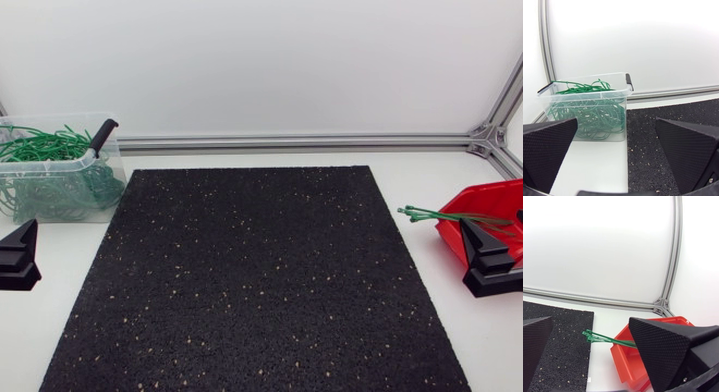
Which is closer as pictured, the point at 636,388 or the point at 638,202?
the point at 636,388

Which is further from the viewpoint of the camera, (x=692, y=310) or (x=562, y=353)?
(x=692, y=310)

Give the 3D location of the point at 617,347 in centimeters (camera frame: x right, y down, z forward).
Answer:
(-0.4, 12.5, 27.3)

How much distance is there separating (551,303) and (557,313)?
0.428 ft

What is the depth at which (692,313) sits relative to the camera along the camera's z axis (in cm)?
45.7

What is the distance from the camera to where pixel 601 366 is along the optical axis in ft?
0.919

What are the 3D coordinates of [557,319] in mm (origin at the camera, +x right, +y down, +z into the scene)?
(-227, 96, 403)

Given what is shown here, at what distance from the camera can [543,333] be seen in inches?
2.93

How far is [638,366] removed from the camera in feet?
0.974

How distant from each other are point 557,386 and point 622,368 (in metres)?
0.142

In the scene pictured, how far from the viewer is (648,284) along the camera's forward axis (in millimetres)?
652

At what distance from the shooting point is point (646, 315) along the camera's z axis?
612 millimetres

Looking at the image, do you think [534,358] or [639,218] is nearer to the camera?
[534,358]

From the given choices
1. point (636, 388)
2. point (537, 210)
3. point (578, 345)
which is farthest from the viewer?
point (537, 210)

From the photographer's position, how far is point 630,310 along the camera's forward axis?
62.7 cm

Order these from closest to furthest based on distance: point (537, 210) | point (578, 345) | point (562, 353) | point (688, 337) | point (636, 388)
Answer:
point (688, 337), point (636, 388), point (562, 353), point (578, 345), point (537, 210)

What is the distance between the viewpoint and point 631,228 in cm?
53.9

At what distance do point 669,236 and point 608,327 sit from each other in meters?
0.542

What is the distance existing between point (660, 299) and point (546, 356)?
0.588 metres

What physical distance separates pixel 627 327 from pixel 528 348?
257 mm

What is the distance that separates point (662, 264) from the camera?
2.047 feet

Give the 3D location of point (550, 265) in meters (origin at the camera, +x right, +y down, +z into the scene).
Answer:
(-0.348, -0.144, 0.535)

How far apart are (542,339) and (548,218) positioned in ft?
2.041
